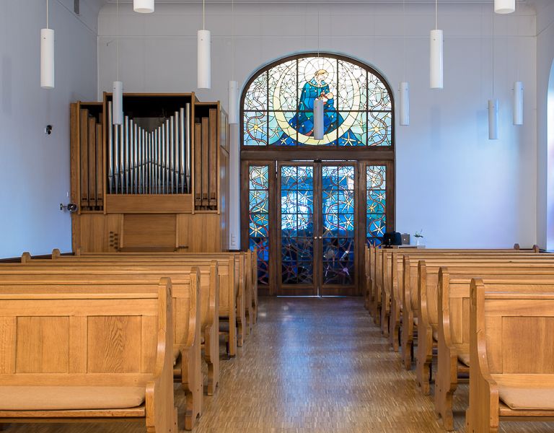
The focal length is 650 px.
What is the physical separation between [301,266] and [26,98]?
4.98 meters

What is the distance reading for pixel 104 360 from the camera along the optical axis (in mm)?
2945

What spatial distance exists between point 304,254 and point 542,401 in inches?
310

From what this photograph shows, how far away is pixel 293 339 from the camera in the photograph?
644 cm

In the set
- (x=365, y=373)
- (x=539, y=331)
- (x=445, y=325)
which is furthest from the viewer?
(x=365, y=373)

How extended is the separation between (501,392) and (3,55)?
591 centimetres

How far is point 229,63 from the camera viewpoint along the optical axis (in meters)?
10.3

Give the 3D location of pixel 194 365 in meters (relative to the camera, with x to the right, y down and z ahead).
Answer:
(-0.46, 0.83, 3.66)

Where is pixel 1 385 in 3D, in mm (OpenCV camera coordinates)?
(-1213, 743, 2871)

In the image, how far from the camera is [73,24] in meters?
9.03

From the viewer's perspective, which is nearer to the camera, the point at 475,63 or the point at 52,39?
the point at 52,39

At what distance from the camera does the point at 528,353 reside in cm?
296

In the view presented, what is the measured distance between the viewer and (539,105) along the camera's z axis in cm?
1005

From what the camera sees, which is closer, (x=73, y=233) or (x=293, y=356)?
(x=293, y=356)

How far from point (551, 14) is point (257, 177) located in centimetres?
499

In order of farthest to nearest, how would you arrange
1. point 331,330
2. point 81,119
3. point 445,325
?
point 81,119
point 331,330
point 445,325

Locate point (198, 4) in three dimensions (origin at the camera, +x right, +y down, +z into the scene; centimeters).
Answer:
(-121, -328, 1012)

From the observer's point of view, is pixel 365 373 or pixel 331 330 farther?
pixel 331 330

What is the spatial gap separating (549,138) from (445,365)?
23.6 ft

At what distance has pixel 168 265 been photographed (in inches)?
198

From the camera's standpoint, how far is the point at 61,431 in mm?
3506

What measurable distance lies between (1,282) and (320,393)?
2126 millimetres

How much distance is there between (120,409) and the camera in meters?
2.55
